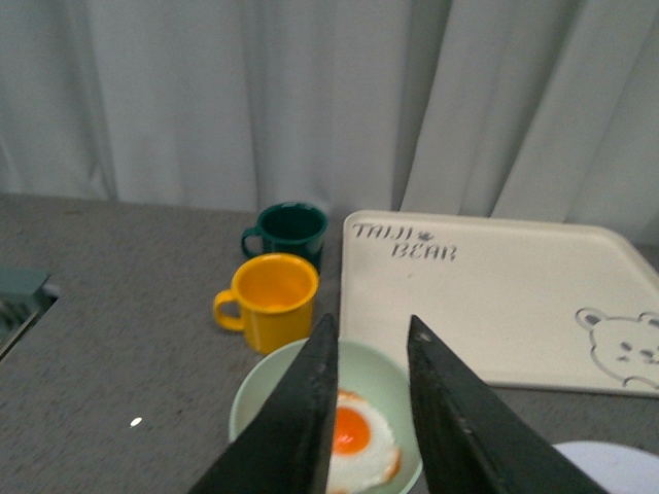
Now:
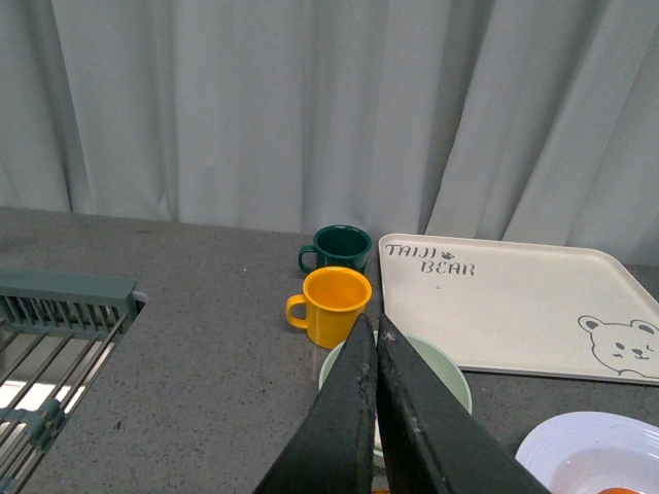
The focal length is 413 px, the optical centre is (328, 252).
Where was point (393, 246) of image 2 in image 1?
[363, 226]
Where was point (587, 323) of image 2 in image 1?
[587, 318]
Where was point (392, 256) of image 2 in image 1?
[360, 238]
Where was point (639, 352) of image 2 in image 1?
[650, 354]
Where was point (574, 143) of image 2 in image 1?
[576, 99]
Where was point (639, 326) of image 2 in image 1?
[650, 321]
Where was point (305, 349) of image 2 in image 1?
[239, 355]
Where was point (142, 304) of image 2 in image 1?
[54, 299]
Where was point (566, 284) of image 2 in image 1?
[563, 270]
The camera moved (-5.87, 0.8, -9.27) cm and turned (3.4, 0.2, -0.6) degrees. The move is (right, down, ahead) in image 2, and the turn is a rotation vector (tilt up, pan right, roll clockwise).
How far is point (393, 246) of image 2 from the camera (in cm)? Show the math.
Same point in image 1: (363, 226)
Lens distortion: small
Without the rotation = (363, 226) rotated by (-3.4, -0.2, 0.6) degrees = (362, 251)
Disparity in x = 362 - 393 = -31 px
Pixels from centre = 362 - 328 = 34 px
Depth = (focal length * move right - pixels from centre * move ahead) / disparity = (413 * (-5.87) - 34 * (-9.27)) / (-31) = (-2424.31 - (-315.18)) / (-31) = -2109.13 / (-31) = 68.0 cm
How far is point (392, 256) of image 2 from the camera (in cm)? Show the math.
Same point in image 1: (360, 238)
Lens distortion: small
Without the rotation = (360, 238) rotated by (-3.4, -0.2, 0.6) degrees = (359, 263)
Disparity in x = 359 - 392 = -33 px
Pixels from centre = 359 - 328 = 31 px
Depth = (focal length * move right - pixels from centre * move ahead) / disparity = (413 * (-5.87) - 31 * (-9.27)) / (-33) = (-2424.31 - (-287.37)) / (-33) = -2136.94 / (-33) = 64.8 cm
